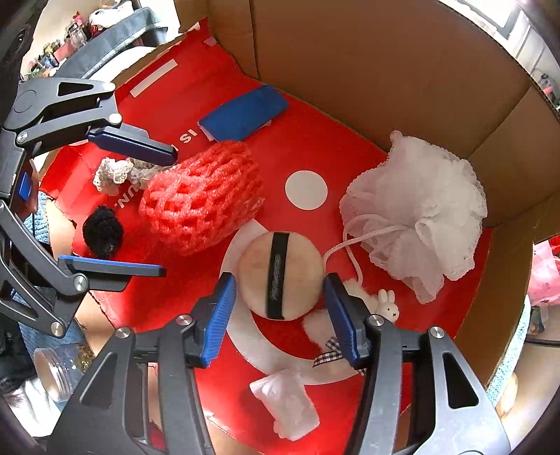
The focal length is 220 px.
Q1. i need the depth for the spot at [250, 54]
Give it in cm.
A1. 16.7 cm

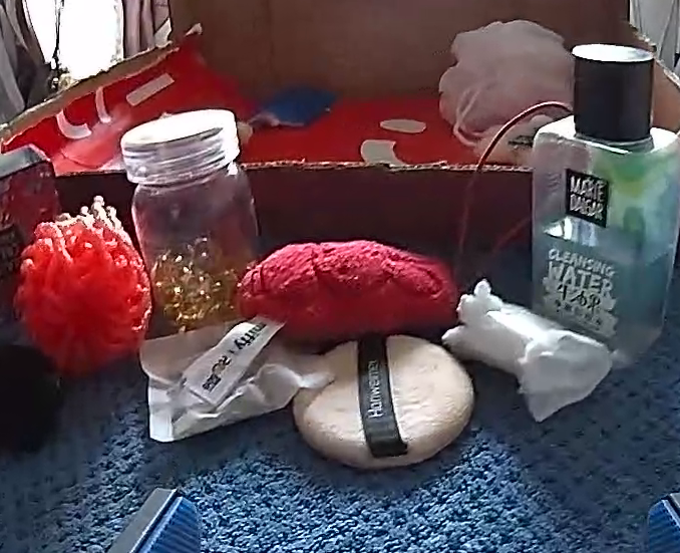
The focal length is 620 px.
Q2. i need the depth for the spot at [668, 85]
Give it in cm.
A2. 24.4 cm

